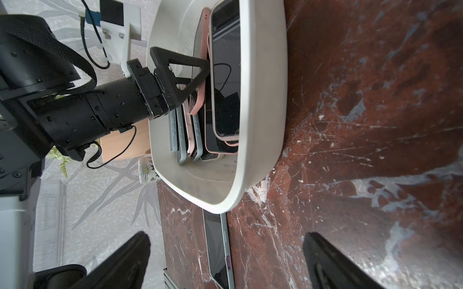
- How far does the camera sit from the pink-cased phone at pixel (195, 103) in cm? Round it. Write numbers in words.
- twenty-eight centimetres
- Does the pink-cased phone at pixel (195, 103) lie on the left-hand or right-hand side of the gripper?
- left
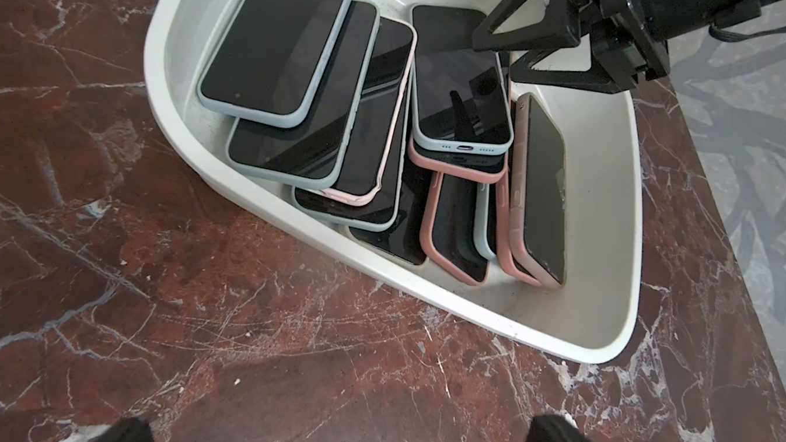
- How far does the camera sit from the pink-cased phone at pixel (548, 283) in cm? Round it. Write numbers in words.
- thirty-one centimetres
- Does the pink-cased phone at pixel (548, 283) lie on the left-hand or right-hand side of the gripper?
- right
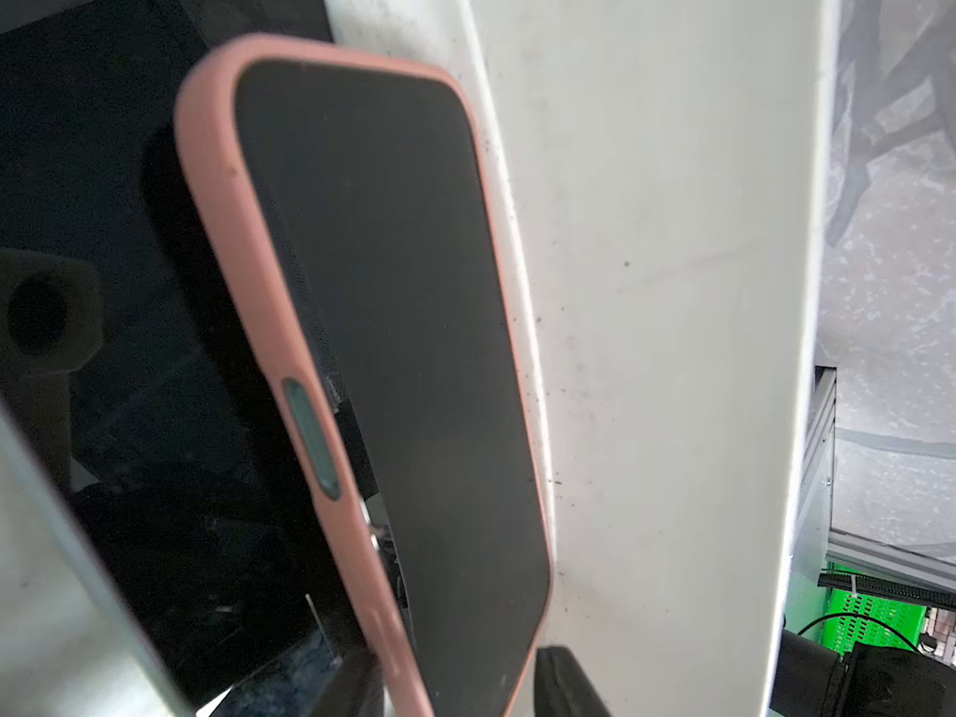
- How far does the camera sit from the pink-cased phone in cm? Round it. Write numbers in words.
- six centimetres
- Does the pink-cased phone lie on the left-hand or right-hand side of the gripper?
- left
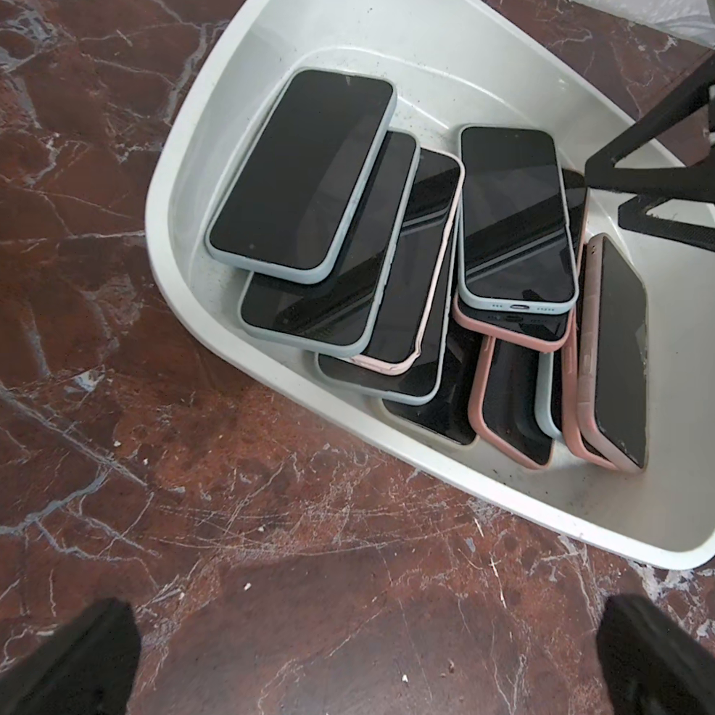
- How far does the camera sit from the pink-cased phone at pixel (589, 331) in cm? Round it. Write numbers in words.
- thirty-three centimetres
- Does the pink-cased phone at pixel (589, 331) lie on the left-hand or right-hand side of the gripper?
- right
